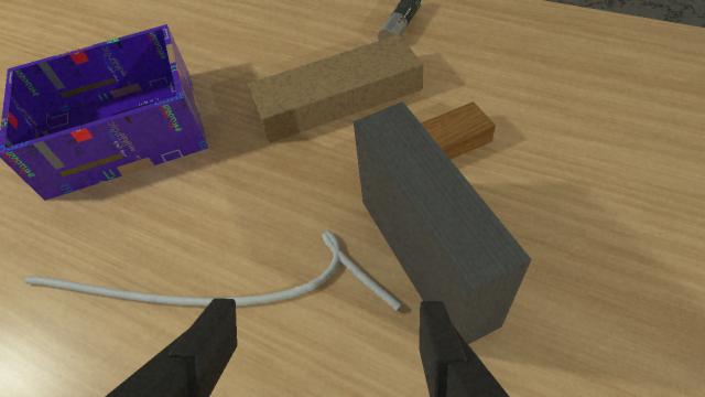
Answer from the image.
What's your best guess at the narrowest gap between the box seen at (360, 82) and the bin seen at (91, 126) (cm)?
5.2

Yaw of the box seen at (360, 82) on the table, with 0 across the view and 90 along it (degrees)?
22

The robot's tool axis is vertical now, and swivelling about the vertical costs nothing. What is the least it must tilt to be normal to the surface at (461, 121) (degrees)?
0

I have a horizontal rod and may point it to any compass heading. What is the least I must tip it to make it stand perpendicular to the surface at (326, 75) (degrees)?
90

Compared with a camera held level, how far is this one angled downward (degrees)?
54

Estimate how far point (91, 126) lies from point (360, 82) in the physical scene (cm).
22.3

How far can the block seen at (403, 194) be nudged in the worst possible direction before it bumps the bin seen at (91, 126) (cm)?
15.7

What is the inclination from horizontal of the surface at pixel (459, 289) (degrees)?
90

